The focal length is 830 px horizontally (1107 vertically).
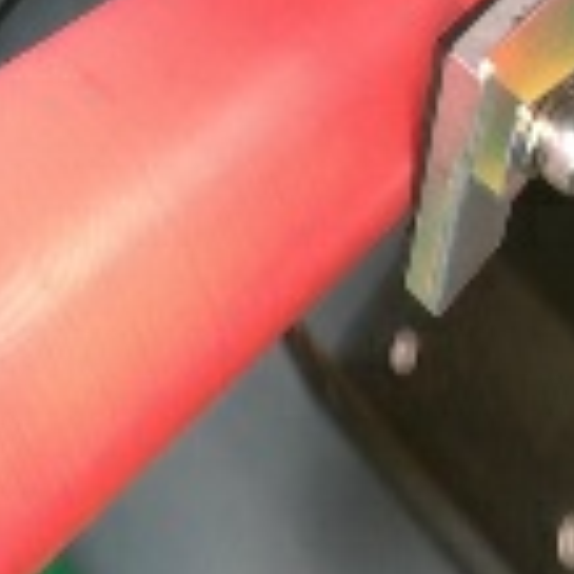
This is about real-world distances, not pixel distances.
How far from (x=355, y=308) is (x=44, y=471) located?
0.766 feet

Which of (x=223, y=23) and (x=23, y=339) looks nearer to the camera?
(x=23, y=339)

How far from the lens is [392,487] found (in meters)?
0.282

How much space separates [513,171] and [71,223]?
0.207 feet

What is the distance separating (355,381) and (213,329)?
0.200m

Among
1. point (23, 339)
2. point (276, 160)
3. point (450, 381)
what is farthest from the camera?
point (450, 381)

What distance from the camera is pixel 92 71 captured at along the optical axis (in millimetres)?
118

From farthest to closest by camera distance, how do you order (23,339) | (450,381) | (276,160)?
1. (450,381)
2. (276,160)
3. (23,339)

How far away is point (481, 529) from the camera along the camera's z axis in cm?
29.0

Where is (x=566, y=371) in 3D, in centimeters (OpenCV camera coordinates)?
(10.0, 2.3, 29.8)

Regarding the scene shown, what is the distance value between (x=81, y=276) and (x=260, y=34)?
0.144 ft

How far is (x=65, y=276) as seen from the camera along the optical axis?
10.3 cm

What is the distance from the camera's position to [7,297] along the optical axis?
10.0 cm

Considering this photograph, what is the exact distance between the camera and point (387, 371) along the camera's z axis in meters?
0.311

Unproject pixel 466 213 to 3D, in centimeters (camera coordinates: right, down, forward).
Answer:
(2.8, -0.9, 13.2)

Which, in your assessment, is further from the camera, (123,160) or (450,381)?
(450,381)

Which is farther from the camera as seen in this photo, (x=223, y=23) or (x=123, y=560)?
(x=123, y=560)

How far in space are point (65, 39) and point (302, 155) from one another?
0.127 ft

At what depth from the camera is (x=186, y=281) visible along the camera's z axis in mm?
112

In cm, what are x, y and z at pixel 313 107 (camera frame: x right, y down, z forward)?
(0.4, -2.1, 12.6)

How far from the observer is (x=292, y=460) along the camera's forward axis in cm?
31.7

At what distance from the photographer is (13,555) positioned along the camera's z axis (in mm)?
101

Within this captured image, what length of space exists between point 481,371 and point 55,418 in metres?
0.227
